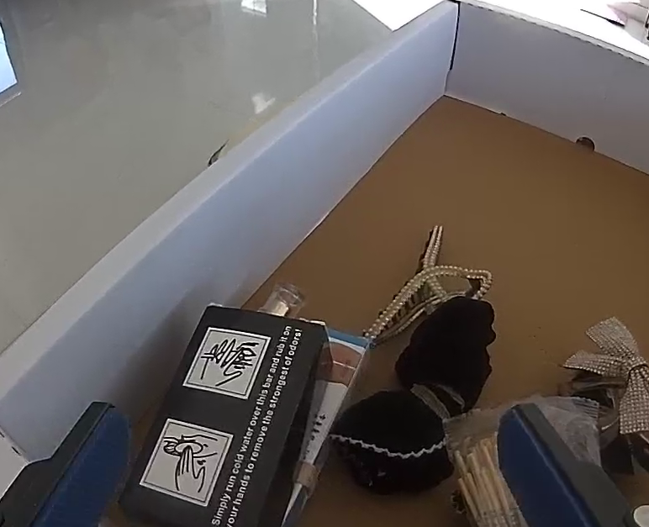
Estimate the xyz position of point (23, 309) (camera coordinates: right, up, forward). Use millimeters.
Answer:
(-661, -101, 1001)

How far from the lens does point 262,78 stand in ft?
5.496

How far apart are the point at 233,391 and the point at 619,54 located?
395mm

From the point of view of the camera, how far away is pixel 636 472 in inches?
8.94

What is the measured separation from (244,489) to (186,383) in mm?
54

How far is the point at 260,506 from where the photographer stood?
0.559 feet

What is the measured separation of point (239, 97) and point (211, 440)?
1.540 meters

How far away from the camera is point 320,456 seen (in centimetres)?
22.4

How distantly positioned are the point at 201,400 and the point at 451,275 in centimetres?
15.9

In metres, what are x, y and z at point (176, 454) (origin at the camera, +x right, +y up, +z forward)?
(-0.057, -0.074, 0.186)

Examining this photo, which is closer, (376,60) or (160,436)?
(160,436)

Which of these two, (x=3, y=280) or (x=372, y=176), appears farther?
(x=3, y=280)

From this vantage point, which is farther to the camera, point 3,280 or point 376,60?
point 3,280

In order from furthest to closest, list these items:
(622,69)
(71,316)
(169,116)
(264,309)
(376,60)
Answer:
(169,116) > (622,69) > (376,60) > (264,309) > (71,316)

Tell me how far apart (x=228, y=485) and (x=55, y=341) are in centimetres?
8.4

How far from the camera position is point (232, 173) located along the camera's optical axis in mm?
238

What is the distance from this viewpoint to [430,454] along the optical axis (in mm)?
211

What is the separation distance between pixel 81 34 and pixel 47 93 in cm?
58.3

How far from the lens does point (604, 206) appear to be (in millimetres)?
371

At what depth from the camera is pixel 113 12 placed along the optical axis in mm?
2229

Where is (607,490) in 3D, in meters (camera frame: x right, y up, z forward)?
(0.050, -0.039, 0.074)

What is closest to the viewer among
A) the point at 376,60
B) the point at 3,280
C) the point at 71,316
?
the point at 71,316

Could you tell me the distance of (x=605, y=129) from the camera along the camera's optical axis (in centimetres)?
40.4
